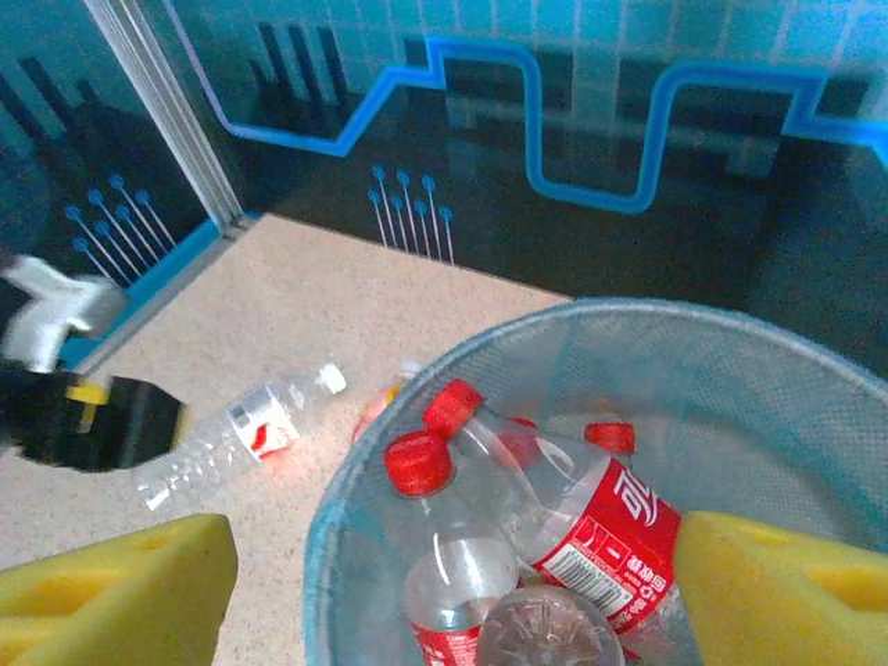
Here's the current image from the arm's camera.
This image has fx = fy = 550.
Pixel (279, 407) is 5.9 cm above the floor.
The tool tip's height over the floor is 40.6 cm.
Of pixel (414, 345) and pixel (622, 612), pixel (622, 612) is higher.
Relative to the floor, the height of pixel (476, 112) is 22.2 cm.
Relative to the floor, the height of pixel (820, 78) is 28.8 cm.
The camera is 49.9 cm above the floor.
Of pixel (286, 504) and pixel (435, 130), pixel (435, 130) is higher.
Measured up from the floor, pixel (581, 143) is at 20.7 cm.
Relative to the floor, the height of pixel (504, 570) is 23.9 cm.
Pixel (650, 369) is 24.2 cm above the floor.
